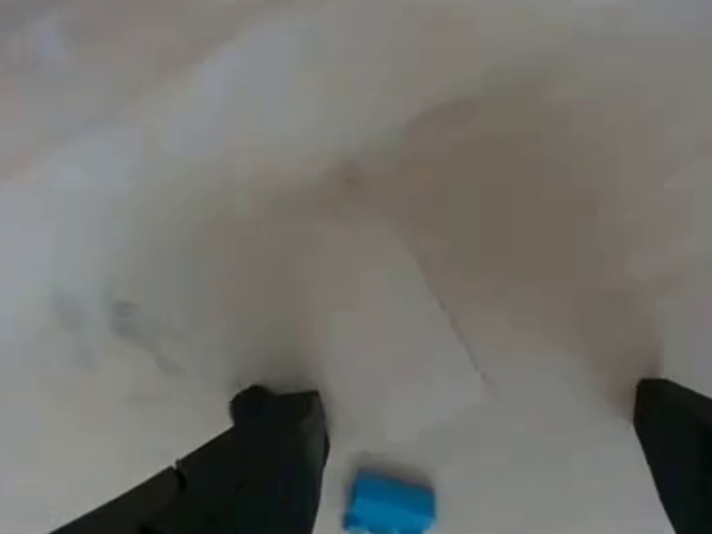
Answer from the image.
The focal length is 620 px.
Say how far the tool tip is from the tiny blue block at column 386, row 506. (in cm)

2.5

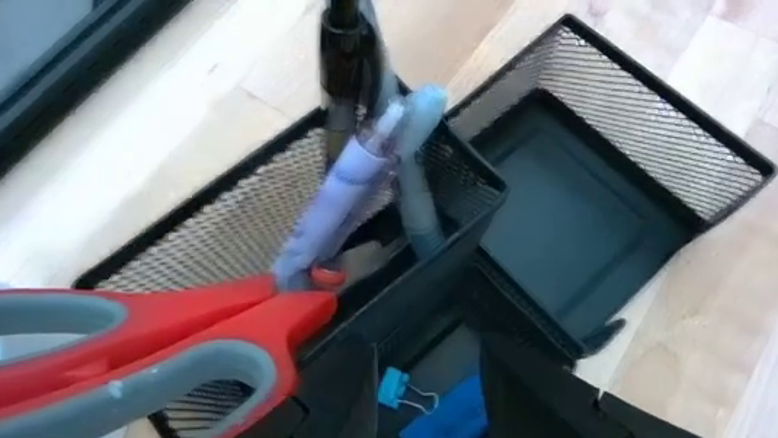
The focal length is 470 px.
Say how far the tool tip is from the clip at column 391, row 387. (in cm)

9.2

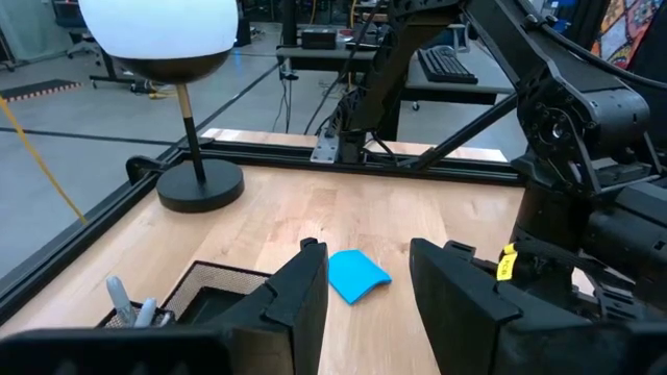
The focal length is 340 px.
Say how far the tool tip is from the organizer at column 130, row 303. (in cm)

27.6

